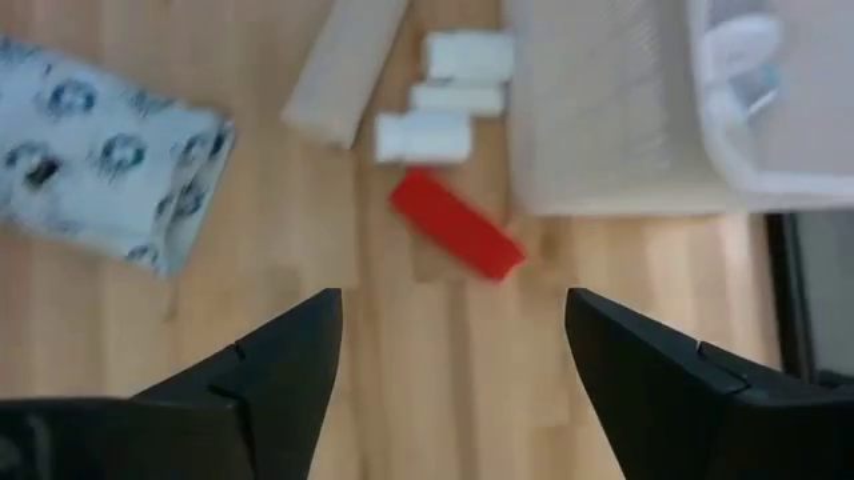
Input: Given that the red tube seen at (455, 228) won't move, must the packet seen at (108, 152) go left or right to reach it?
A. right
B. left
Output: A
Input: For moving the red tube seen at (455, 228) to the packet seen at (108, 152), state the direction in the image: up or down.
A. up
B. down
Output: A
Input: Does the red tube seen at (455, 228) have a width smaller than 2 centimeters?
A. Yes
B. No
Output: B
